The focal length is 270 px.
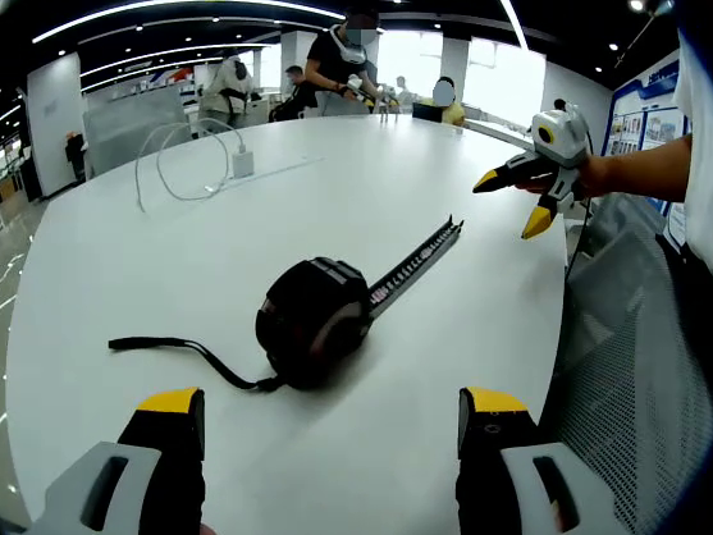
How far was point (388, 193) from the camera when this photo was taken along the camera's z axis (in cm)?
50.7

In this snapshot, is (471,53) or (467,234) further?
(471,53)

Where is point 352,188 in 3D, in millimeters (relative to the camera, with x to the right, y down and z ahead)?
(-7, -152, 509)

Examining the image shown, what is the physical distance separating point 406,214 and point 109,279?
0.469m

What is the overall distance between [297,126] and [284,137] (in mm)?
276

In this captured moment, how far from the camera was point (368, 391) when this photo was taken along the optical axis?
19.9 centimetres

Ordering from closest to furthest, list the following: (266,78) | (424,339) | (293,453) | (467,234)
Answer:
(293,453), (424,339), (467,234), (266,78)

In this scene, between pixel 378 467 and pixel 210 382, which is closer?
pixel 378 467

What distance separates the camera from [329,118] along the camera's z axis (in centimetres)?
133.0

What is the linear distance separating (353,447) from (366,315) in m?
0.102

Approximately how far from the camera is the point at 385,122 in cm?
133.7

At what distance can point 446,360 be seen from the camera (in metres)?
0.229

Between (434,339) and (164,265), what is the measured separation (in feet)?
1.088

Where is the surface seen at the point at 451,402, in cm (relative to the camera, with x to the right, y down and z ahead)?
(8.0, 11.2, 19.6)

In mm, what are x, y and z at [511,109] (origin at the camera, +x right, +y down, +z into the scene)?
(3072, -3060, 3979)

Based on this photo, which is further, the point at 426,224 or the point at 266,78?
the point at 266,78

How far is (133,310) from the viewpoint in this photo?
0.224 metres

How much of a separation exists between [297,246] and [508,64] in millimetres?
5901

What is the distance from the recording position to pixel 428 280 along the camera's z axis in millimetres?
310

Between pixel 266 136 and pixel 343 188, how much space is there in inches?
22.79

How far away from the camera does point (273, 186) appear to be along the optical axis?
19.43 inches

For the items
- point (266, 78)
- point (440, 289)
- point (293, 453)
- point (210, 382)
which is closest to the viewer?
point (293, 453)

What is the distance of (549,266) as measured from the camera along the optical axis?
0.364m
